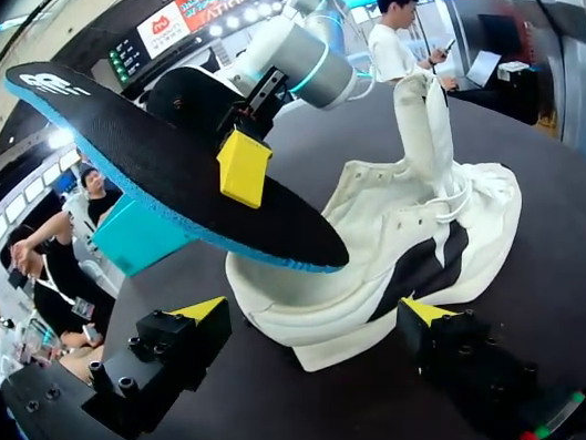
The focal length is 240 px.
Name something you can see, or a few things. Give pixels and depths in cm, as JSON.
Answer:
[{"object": "insole", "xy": [162, 162], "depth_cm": 8.7}, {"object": "shoe", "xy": [407, 229], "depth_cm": 12.4}]

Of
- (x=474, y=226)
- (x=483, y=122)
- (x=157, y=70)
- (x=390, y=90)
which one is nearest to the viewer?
(x=474, y=226)

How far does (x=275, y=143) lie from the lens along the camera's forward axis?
0.67 m

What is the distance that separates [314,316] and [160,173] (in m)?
0.11

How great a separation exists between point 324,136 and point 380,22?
3.123ft

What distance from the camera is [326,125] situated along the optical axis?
60.6 centimetres

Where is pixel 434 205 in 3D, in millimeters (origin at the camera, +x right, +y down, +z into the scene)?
(91, -9, 131)

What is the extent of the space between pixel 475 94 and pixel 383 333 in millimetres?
1276

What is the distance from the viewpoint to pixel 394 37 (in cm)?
82.1

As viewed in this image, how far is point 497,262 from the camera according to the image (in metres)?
0.14

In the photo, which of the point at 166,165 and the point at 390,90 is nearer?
the point at 166,165

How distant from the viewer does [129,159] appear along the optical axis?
74mm

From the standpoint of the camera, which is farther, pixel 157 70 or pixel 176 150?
pixel 157 70

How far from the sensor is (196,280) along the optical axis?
348mm

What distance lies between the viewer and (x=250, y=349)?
22.1cm

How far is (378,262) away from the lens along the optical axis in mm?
126

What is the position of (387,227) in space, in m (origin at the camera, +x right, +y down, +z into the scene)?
(0.052, 0.005, 0.123)

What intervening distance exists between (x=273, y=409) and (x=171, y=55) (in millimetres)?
6592
